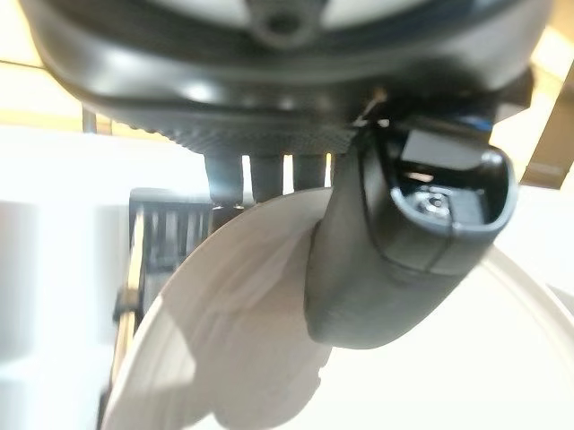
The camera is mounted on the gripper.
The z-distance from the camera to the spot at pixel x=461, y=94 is 0.054 meters.
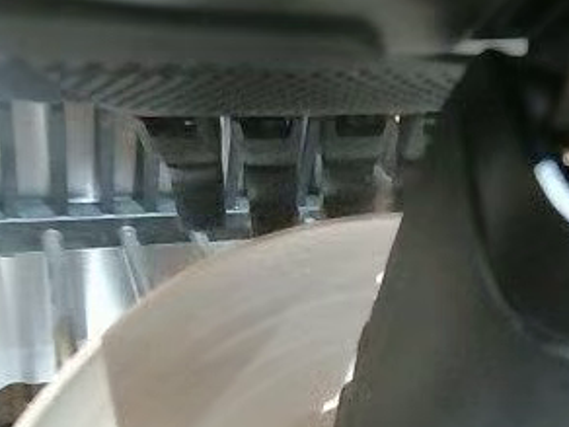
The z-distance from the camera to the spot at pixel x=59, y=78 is 0.078 meters.
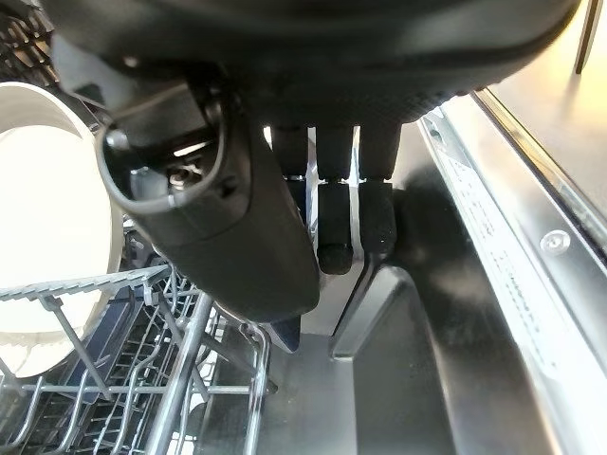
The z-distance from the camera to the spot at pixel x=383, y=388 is 0.130 meters.
